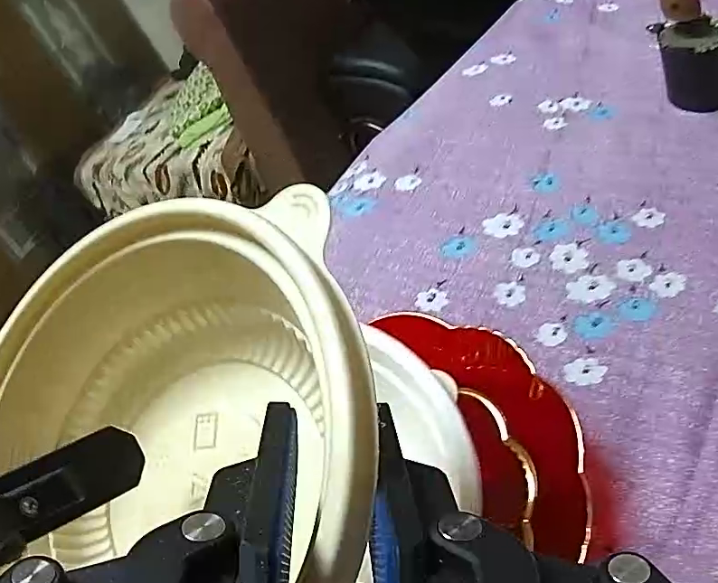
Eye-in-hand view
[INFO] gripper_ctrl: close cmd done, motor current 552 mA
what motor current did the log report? 552 mA
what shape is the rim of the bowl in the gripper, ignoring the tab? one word Round
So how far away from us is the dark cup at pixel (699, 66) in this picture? 328 mm
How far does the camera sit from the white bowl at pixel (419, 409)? 181 mm
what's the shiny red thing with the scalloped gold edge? It looks like a decorative red plate or tray with gold trim.
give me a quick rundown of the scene A gripper is holding a cream bowl by its rim, tilted up beside a table. The table has a purple cloth with white and blue flowers, and on it are a pale round dish, a red item with gold trim and a small dark pot-like container. The background is dim, with some patterned fabric off to the left.
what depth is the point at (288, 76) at 1377 mm
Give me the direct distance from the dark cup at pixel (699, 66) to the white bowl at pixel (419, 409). 341 mm
